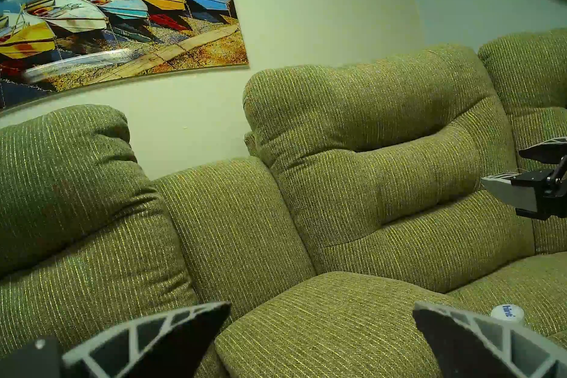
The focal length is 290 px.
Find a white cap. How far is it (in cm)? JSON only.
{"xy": [512, 312], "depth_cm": 29.0}
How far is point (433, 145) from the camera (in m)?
0.767
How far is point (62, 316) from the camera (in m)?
0.387
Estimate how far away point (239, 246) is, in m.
0.662
